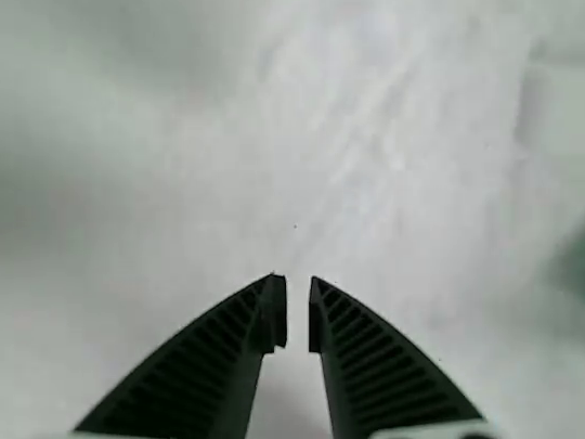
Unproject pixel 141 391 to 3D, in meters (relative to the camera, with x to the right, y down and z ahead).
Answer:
(-0.027, 0.031, 0.089)

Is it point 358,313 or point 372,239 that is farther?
point 372,239

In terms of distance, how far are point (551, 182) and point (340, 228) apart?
0.073m

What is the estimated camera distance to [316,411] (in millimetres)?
222

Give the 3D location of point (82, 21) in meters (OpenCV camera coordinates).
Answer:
(-0.058, -0.055, 0.139)

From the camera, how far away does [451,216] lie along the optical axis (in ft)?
0.562

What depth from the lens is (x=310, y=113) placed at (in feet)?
0.498

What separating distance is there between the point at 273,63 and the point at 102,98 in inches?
2.07

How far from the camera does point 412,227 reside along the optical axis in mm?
173

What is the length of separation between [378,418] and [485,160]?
0.349 feet

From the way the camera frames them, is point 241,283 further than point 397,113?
Yes

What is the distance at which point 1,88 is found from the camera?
5.84 inches

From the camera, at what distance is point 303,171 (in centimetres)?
16.2

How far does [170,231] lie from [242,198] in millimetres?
29

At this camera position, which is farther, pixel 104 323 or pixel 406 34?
pixel 104 323

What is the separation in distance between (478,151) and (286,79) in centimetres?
6.6

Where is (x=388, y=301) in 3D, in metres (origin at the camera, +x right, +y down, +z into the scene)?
(0.038, 0.032, 0.190)

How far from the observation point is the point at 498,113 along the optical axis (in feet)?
0.499

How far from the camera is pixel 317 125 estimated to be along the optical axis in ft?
0.505

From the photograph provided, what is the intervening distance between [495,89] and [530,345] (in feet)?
0.372

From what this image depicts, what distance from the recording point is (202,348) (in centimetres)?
10.1

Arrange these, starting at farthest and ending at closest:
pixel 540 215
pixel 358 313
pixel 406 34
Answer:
1. pixel 540 215
2. pixel 406 34
3. pixel 358 313

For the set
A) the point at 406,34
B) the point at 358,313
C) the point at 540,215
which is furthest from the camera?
the point at 540,215
